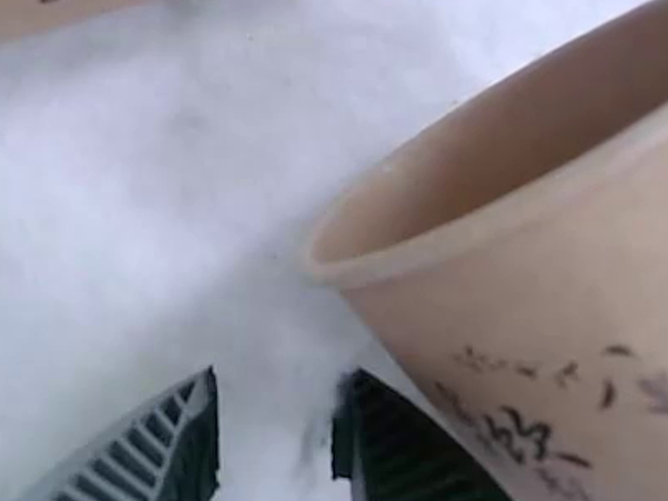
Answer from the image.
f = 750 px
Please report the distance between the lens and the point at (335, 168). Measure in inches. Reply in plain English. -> The z-distance from the camera to the point at (335, 168) is 6.2 in.
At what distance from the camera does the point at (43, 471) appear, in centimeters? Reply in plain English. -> The point at (43, 471) has a depth from the camera of 13.5 cm.
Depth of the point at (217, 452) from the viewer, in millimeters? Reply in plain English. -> The distance from the camera to the point at (217, 452) is 129 mm.
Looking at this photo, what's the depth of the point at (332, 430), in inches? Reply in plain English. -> The point at (332, 430) sits 5.6 in from the camera.
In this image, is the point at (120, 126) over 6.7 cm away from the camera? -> yes
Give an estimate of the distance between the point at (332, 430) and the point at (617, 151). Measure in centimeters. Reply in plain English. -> The distance from the point at (332, 430) to the point at (617, 151) is 8.3 cm.
